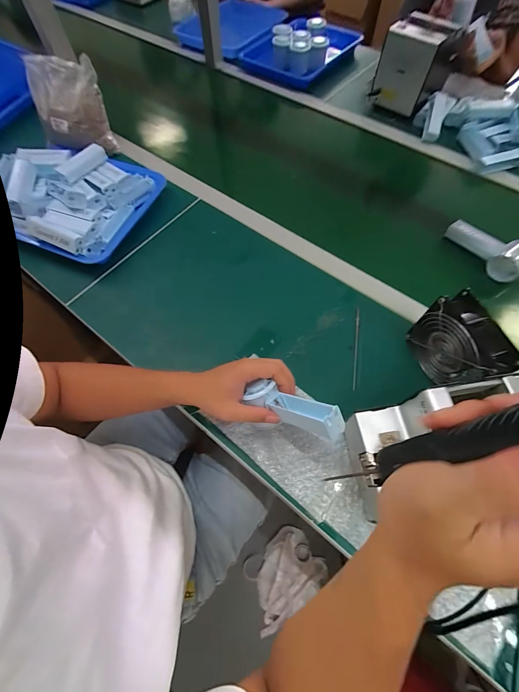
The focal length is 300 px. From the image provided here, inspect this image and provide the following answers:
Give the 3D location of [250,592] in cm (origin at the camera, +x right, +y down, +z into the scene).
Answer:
(-2.6, 75.9, 91.5)

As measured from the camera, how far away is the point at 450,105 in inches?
28.82

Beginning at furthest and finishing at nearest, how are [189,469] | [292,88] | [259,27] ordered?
[259,27]
[292,88]
[189,469]

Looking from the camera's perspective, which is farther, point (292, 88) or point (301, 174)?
point (301, 174)

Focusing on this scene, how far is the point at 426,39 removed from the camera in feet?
2.193

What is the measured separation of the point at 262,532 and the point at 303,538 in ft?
0.450

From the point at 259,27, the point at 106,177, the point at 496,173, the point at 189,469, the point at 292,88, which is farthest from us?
the point at 259,27

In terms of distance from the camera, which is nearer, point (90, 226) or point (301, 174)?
point (90, 226)

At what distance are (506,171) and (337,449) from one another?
2.498ft

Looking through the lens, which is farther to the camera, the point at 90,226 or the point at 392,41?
the point at 392,41

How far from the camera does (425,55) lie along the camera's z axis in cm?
68.3

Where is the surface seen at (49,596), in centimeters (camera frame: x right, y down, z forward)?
(-13.7, 16.3, 19.4)

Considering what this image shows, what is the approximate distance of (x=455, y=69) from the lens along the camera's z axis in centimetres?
77.9

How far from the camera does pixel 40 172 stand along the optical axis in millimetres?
607

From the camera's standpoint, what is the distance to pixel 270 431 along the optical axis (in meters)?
0.429

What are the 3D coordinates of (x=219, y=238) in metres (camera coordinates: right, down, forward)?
(-0.082, -0.221, 0.611)

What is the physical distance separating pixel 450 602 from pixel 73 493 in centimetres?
42.8

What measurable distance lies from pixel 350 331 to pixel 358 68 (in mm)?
929

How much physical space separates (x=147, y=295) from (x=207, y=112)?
2.563ft

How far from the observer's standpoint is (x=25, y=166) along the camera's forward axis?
603mm

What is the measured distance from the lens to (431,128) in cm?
69.4

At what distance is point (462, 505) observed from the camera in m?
0.122

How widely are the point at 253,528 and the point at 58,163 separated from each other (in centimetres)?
82.4
